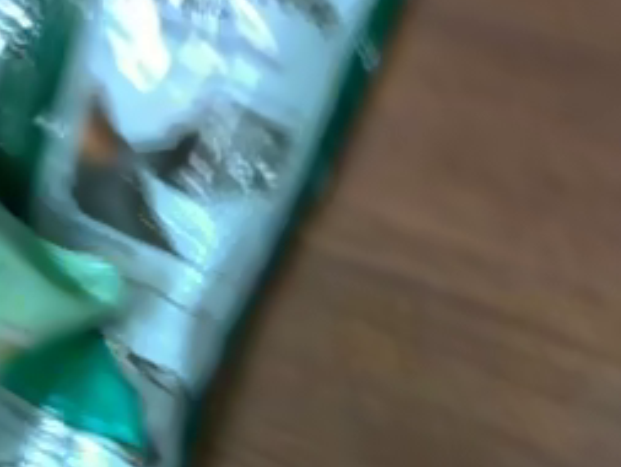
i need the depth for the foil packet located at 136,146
176 millimetres

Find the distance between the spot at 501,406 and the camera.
188 millimetres

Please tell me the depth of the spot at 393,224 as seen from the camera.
186 millimetres

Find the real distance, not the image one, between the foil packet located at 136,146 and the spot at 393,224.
61 millimetres

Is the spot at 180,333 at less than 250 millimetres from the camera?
Yes

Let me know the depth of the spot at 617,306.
184 millimetres

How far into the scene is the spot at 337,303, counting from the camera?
188 millimetres

